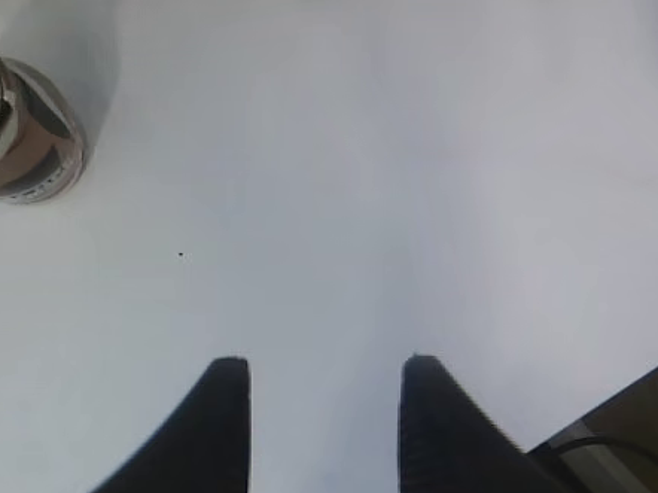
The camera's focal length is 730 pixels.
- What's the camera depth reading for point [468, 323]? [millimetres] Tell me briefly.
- 423 millimeters from the camera.
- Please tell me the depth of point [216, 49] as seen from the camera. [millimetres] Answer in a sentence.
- I'd estimate 396 millimeters.
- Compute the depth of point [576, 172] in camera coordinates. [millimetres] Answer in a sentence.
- I'd say 439 millimeters.
